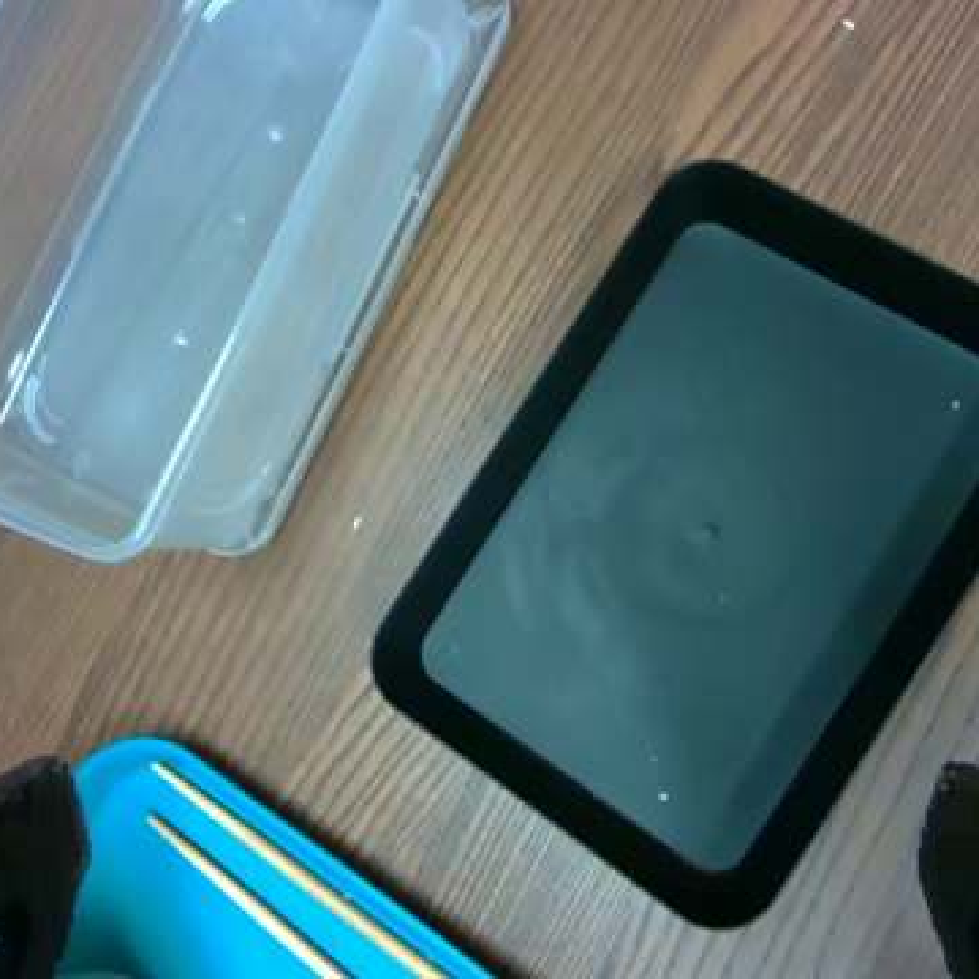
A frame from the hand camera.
Measured at the fingertips, my distance to the chopstick at 189,789 is 36.9 cm.
